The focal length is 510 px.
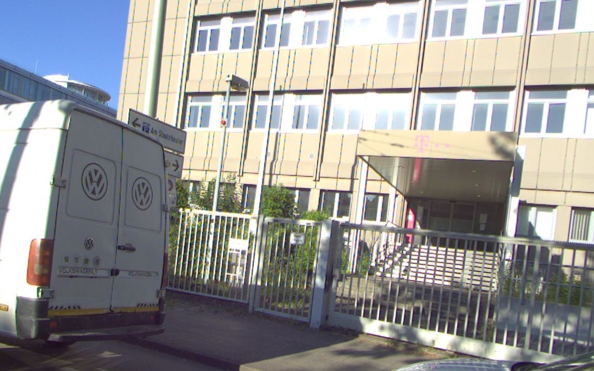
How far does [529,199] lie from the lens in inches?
972

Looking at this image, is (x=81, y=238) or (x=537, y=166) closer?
(x=81, y=238)

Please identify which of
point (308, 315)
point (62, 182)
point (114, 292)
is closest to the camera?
point (62, 182)

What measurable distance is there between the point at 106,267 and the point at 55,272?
2.13 ft

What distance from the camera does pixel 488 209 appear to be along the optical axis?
84.1 ft

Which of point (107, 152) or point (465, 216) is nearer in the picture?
point (107, 152)

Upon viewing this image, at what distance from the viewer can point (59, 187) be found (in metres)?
4.37

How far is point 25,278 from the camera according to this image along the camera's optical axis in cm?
413

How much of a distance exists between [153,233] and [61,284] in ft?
4.52

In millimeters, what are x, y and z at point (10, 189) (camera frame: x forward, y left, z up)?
(4431, 2608, -25)

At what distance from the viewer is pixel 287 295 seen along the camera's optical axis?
12.3 m

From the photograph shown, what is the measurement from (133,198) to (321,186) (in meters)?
23.2

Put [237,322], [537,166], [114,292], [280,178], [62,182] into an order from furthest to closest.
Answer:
[280,178], [537,166], [237,322], [114,292], [62,182]

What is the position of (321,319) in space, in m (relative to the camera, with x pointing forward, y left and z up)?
(9.44, -0.45, -2.41)

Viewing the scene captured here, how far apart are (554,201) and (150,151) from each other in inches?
901

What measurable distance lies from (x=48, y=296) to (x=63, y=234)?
0.54 meters

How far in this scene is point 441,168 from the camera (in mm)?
18082

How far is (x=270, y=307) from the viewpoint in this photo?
10.4 m

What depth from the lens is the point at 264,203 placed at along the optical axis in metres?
25.4

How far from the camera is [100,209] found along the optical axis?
4.82m

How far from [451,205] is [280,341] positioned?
19.9 meters

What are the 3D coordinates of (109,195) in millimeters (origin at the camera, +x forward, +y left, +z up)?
(4938, 1868, -88)
